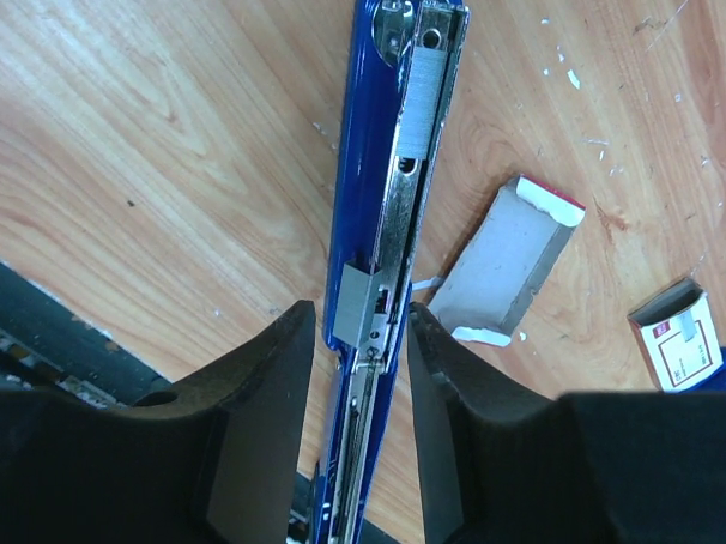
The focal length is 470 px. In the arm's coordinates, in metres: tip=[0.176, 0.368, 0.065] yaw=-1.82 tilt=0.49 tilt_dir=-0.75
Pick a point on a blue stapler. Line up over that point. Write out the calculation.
Blue stapler: at (398, 55)
Where the gripper would land: (345, 280)
Error right in the picture ≈ 0.021 m
Error up in the picture ≈ 0.076 m
Picture right, in the arm's axes = (cos(yaw), sin(yaw)) = (cos(-1.82), sin(-1.82)) = (-0.247, -0.969)
Picture up, in the arm's axes = (-sin(yaw), cos(yaw)) = (0.969, -0.247)
Move = error right × picture right + error up × picture up = 0.021 × (-0.247, -0.969) + 0.076 × (0.969, -0.247) = (0.068, -0.039) m
Goal = tip + move = (0.176, 0.368) + (0.068, -0.039) = (0.244, 0.329) m
Length of the move = √(0.068² + (-0.039)²) = 0.078 m
Lined up before the move (within 0.02 m)? 0.078 ≥ 0.02, so no
